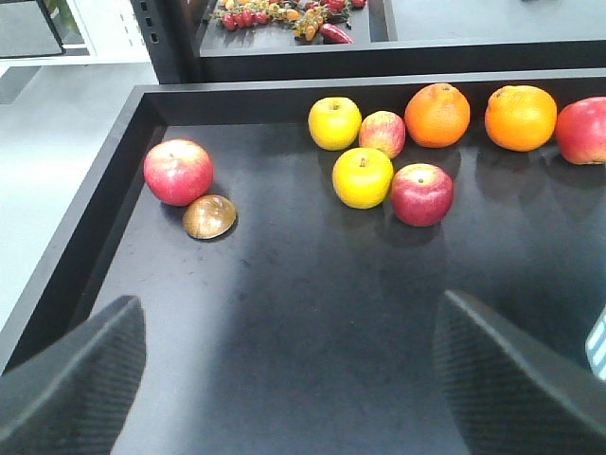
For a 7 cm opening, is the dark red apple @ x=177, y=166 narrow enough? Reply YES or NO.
NO.
